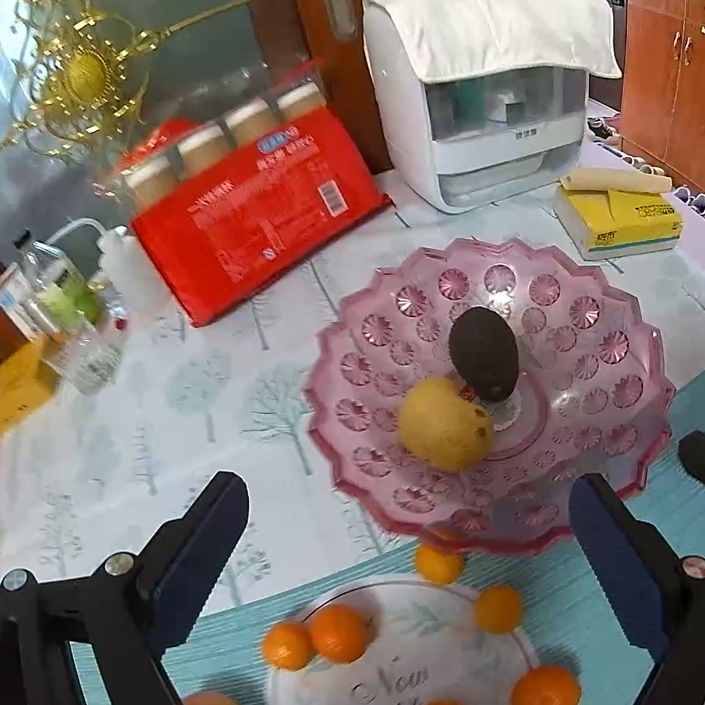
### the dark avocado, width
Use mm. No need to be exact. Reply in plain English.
About 56 mm, judging by the image.

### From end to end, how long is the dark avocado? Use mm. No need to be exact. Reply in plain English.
Around 80 mm, longest side.

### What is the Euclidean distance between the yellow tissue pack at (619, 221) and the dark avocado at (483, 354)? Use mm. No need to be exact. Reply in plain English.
Just about 237 mm.

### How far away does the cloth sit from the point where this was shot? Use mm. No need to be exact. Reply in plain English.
Close to 320 mm.

